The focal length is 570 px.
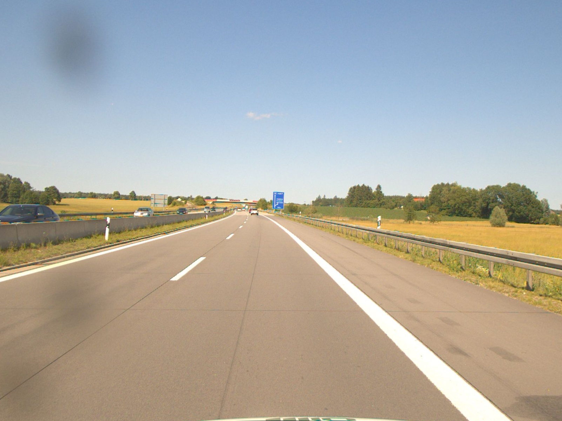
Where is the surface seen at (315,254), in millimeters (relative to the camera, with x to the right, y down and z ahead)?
(1214, 1453, 19708)

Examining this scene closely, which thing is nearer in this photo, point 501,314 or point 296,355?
point 296,355

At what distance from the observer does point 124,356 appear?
5.98 m

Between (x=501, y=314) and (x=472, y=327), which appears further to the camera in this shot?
(x=501, y=314)

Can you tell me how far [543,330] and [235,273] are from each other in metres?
7.97

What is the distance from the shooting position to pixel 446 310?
8.77 m

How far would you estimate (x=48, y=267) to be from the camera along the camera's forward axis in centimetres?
1468

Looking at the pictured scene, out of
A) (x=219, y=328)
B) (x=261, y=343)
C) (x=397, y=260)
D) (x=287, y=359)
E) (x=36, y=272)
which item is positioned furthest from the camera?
(x=397, y=260)

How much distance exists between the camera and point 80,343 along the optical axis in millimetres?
6461

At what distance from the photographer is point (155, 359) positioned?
583 cm

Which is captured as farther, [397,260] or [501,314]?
[397,260]

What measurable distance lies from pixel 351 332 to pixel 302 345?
3.12 ft

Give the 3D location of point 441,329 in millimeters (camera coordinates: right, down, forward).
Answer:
(2079, 1478, 7366)

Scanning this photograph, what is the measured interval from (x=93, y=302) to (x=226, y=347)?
3.87 m

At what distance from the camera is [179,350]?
6130mm

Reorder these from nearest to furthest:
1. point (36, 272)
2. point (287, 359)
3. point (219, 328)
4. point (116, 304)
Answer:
1. point (287, 359)
2. point (219, 328)
3. point (116, 304)
4. point (36, 272)

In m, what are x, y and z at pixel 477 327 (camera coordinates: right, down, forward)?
(2.60, 1.48, 7.50)

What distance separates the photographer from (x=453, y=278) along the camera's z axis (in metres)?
13.0

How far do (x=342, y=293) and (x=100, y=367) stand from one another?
5.80 meters

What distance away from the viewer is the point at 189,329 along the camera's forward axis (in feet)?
23.6

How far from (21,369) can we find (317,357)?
290cm

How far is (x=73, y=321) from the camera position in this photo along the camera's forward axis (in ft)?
25.1

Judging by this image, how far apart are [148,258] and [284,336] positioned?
11.8 metres
